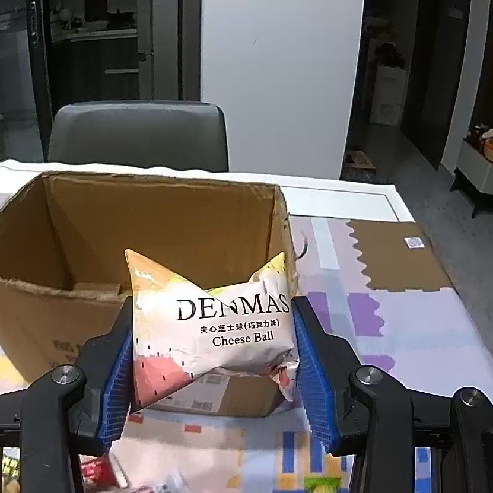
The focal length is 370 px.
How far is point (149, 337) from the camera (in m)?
0.093
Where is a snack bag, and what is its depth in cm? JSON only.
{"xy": [210, 333], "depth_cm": 9.3}
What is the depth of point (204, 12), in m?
1.205
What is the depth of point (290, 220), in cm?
55.3
